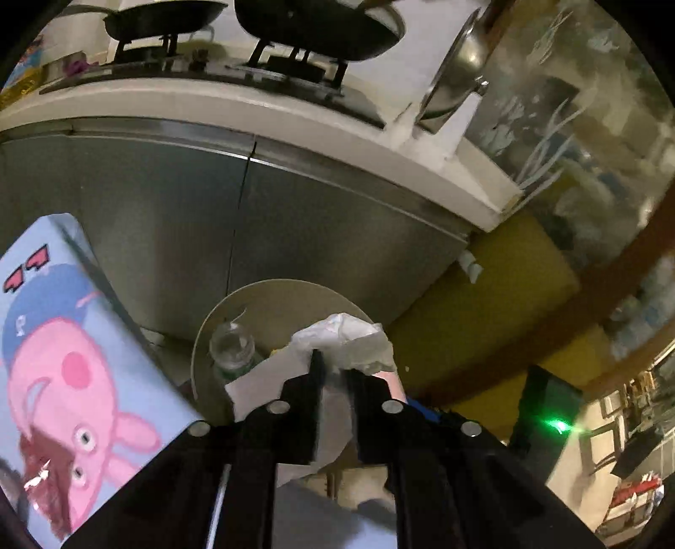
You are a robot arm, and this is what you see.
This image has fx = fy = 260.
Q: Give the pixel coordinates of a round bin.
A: [261, 295]
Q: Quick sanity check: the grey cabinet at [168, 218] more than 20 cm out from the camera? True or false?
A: true
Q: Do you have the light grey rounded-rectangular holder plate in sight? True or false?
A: false
